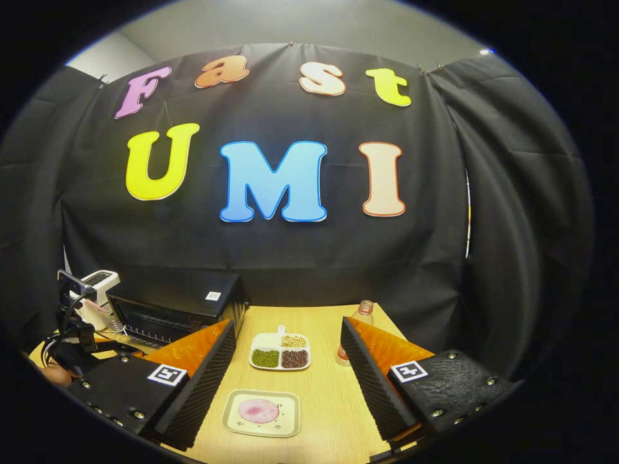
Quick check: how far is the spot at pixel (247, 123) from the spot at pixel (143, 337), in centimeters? 82.7
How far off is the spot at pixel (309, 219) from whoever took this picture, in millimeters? 659
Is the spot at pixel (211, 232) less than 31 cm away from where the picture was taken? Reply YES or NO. NO
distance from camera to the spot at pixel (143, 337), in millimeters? 353
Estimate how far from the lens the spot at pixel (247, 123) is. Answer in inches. 23.3
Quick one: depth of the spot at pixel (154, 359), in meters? 0.065
